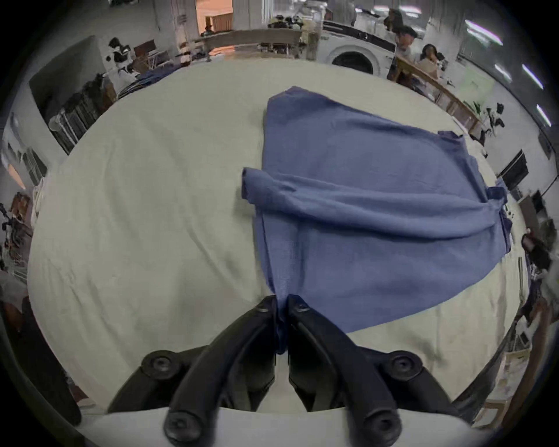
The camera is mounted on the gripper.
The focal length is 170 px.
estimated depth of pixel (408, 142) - 7.9in
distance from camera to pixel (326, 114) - 7.6in
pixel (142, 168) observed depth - 6.6in
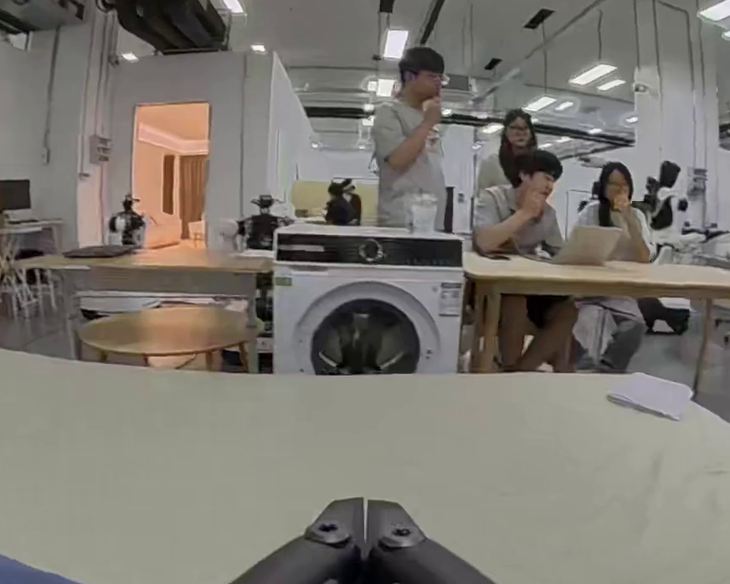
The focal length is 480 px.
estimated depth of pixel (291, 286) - 56.0in
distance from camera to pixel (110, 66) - 219.1in
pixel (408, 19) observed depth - 332.2in
